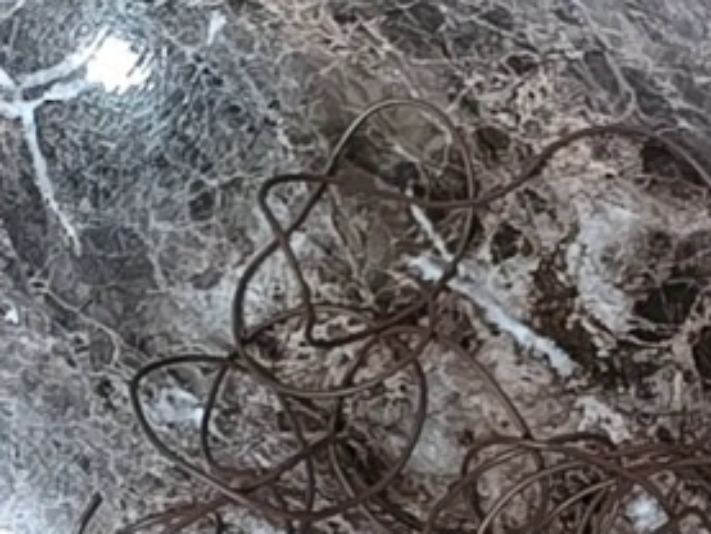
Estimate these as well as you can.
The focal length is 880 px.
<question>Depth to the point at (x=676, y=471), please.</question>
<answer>The estimated depth of the point at (x=676, y=471) from the camera is 0.202 metres.</answer>
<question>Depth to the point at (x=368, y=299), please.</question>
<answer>The estimated depth of the point at (x=368, y=299) from the camera is 0.217 metres.</answer>
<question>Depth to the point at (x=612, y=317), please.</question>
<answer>The estimated depth of the point at (x=612, y=317) from the camera is 0.208 metres.</answer>
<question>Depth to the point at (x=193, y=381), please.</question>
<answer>The estimated depth of the point at (x=193, y=381) from the camera is 0.220 metres.</answer>
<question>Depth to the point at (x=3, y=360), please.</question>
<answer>The estimated depth of the point at (x=3, y=360) from the camera is 0.228 metres.</answer>
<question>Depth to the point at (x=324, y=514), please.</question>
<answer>The estimated depth of the point at (x=324, y=514) from the camera is 0.213 metres.</answer>
